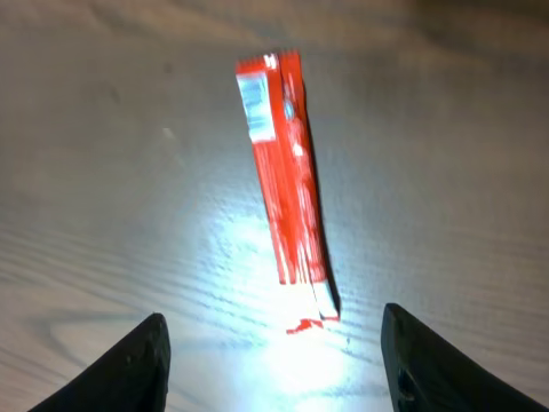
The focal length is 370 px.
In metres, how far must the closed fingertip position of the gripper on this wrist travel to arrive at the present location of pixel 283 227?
0.12

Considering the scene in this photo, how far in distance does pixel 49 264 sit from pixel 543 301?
311mm

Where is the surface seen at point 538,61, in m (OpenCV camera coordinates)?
(0.119, -0.065, 0.168)

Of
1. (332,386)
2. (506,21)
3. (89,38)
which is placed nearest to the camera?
(506,21)

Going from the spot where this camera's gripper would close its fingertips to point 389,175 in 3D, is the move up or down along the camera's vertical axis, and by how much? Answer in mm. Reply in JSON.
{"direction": "up", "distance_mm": 50}

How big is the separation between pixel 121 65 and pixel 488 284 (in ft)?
0.78

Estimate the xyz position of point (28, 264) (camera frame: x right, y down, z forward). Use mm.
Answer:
(-181, 43, 267)

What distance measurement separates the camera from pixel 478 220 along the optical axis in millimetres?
193

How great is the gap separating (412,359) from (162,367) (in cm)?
5.5

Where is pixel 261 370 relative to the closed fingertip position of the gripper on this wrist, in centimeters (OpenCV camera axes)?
(-0.7, 7.6, 15.4)

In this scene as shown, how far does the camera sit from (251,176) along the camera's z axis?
21.2 centimetres

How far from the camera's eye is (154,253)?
240 millimetres

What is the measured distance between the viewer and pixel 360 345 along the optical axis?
22.8 cm

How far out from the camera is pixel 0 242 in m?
0.27

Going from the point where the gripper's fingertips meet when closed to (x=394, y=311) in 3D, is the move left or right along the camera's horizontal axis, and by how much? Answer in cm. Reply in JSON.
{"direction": "right", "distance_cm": 3.1}

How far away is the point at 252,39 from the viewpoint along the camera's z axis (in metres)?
0.19

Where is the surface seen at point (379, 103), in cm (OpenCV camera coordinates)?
(5.2, -5.1, 18.7)

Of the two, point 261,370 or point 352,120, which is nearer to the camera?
point 352,120

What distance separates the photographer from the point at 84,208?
24.2 cm

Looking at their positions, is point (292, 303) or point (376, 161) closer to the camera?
point (376, 161)

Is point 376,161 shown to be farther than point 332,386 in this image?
No

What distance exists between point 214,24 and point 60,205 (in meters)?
0.16

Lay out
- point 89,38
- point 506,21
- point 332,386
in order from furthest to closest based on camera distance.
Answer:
1. point 332,386
2. point 89,38
3. point 506,21

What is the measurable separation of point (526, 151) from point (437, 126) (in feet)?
0.14

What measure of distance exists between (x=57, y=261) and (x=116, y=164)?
0.302 feet

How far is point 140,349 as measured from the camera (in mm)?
71

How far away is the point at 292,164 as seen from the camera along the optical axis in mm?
202
